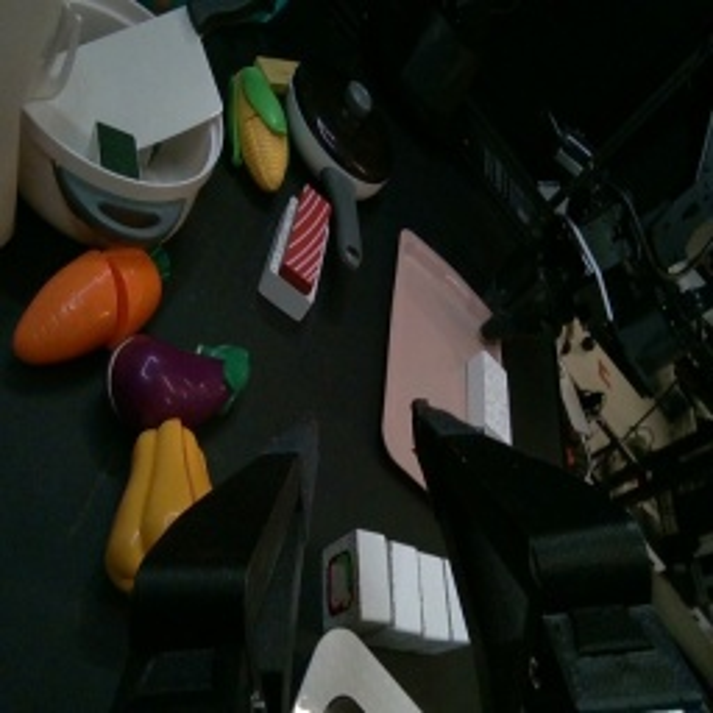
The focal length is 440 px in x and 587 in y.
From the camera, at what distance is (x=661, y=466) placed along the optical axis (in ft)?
6.486

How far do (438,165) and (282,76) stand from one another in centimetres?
23.9

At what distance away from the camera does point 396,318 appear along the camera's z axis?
0.399 meters

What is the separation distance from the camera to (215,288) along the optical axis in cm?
29.8

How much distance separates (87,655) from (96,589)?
20 millimetres

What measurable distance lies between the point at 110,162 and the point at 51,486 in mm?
129

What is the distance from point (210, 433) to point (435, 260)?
0.300 meters

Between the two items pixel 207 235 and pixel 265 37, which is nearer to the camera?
pixel 207 235

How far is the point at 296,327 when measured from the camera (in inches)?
12.95

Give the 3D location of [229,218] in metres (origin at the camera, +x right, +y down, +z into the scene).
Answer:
(-0.097, -0.081, 0.330)

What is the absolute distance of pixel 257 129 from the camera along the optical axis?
0.350 metres

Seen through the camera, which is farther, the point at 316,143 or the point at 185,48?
the point at 316,143

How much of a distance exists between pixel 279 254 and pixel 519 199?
53.7 centimetres

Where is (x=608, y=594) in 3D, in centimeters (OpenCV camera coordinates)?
(4.1, 2.9, 7.1)

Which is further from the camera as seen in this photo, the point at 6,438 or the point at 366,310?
the point at 366,310

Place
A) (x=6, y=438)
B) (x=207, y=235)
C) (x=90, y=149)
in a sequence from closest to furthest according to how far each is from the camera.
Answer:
1. (x=6, y=438)
2. (x=90, y=149)
3. (x=207, y=235)

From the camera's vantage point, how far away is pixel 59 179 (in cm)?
20.9

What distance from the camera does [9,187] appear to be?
0.204 m

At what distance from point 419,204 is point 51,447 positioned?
41.2cm

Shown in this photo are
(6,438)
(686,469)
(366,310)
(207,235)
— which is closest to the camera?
(6,438)

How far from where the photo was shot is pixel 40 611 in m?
0.182

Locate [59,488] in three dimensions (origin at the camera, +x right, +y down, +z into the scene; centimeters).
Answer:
(-13.9, 4.5, 20.1)

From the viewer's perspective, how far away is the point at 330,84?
0.423 m
